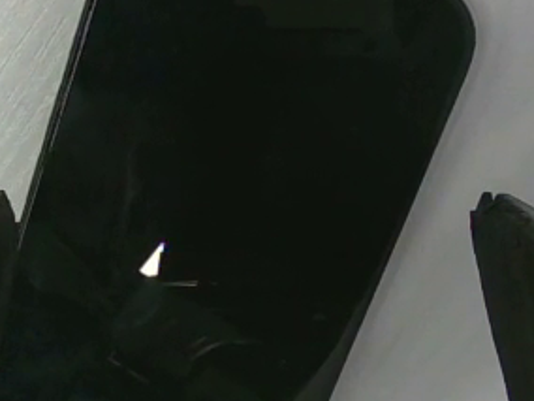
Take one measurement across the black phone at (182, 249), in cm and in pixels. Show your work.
Physical size ≈ 7.1 cm
Edge pixels: (30, 195), (361, 314)
Size in the image = √((361 - 30)² + (314 - 195)²) = 352 px
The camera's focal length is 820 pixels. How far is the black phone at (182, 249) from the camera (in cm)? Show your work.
Depth = focal length · physical size / size in the image = 820 · 7.1 / 352 = 16.5 cm
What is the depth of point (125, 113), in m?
0.158
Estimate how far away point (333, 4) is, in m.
0.151
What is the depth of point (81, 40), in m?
0.155
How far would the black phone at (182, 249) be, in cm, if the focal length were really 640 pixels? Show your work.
Depth = focal length · physical size / size in the image = 640 · 7.1 / 352 = 12.9 cm
